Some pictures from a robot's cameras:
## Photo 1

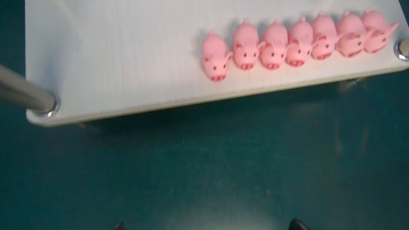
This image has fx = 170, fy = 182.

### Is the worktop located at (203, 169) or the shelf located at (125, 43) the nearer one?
It's the shelf.

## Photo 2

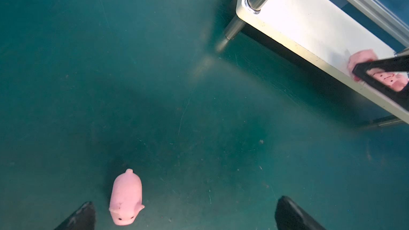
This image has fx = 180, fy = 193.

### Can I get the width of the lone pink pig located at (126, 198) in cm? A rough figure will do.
Somewhere near 3 centimetres.

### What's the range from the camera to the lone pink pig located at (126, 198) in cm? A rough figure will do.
Around 17 centimetres.

